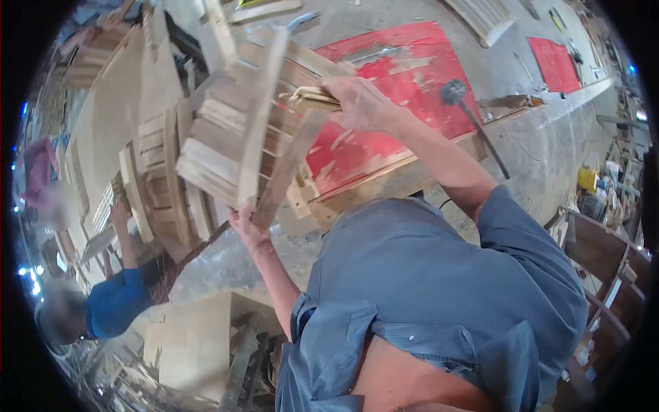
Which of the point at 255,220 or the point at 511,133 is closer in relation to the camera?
the point at 255,220

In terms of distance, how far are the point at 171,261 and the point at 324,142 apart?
3.235 feet

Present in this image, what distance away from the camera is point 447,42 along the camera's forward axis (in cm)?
50.8

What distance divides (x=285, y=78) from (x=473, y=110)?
60.6cm

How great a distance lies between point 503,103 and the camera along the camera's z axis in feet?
1.88

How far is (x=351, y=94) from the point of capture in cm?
27.2

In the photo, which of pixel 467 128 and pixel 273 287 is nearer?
pixel 273 287

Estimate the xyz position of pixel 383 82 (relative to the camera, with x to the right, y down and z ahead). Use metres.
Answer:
(0.143, -0.350, 0.543)

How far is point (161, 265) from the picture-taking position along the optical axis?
728mm

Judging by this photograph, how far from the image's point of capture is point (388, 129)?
29.9 centimetres

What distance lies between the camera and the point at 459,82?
1.610 feet

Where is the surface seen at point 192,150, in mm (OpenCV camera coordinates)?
(-317, -111, 383)

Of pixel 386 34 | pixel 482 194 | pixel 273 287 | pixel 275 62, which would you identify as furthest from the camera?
pixel 386 34

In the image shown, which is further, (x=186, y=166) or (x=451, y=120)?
(x=451, y=120)

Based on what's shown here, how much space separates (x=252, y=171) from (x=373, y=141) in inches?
14.35

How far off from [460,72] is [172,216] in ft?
3.55

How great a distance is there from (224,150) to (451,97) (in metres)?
0.62

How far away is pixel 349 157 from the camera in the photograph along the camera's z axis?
0.61 m

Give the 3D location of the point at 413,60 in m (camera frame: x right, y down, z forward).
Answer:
(0.246, -0.440, 0.522)

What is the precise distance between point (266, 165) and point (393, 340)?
40.0 cm

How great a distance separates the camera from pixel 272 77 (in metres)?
0.39

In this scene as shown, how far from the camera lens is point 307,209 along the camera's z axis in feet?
2.02

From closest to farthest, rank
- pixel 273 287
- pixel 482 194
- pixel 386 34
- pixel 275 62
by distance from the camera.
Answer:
pixel 482 194, pixel 275 62, pixel 273 287, pixel 386 34
